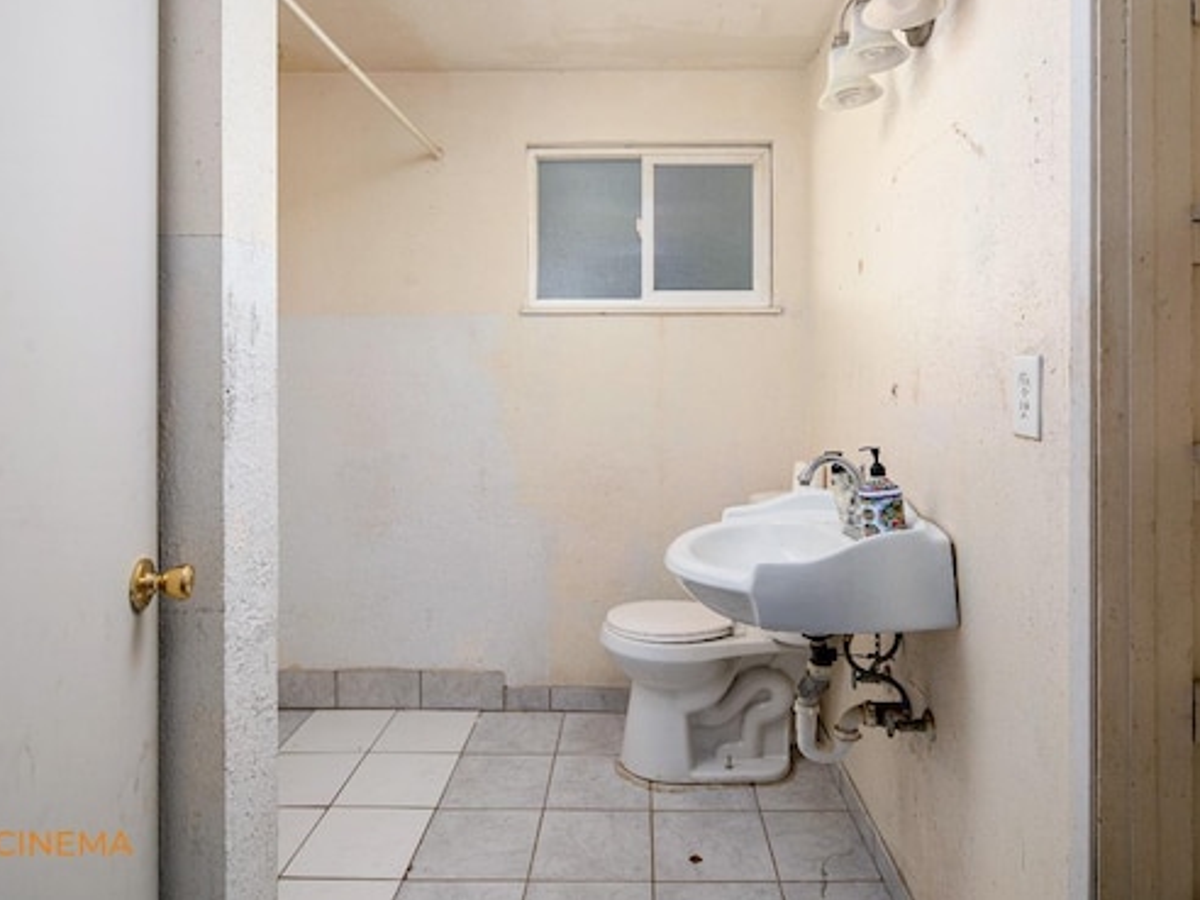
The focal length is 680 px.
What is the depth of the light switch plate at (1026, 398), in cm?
101.0
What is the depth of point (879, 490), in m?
1.39
